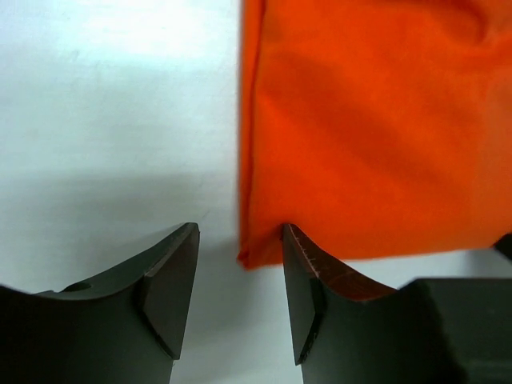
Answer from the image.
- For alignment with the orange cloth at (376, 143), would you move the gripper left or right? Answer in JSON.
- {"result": "right"}
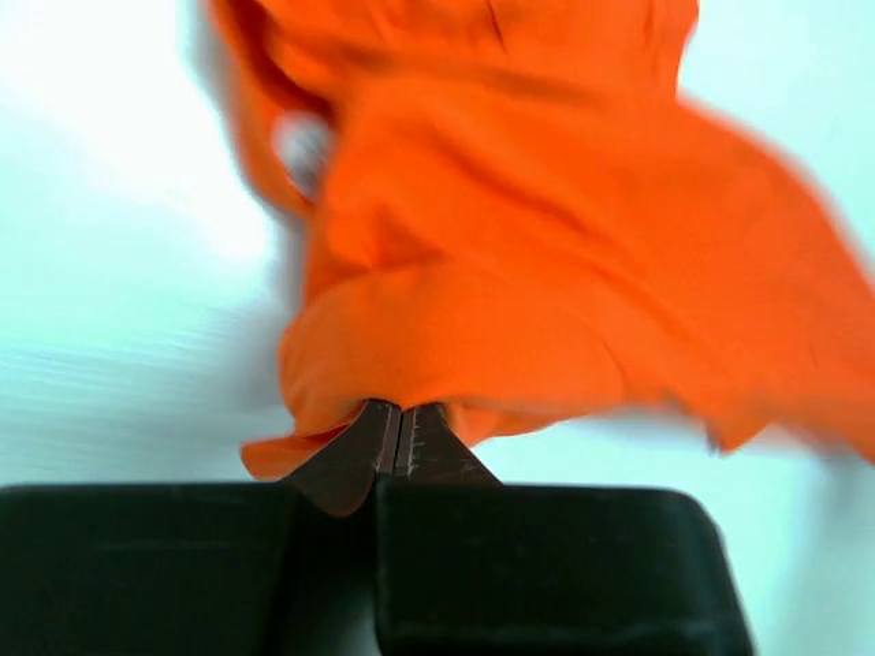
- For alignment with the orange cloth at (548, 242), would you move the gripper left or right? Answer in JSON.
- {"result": "right"}
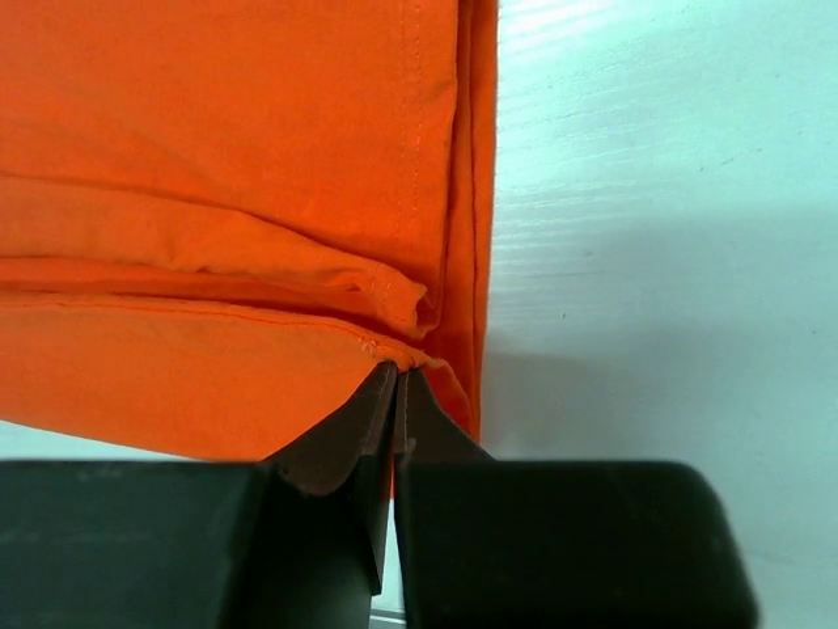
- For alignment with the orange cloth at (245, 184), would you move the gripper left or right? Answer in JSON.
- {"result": "left"}
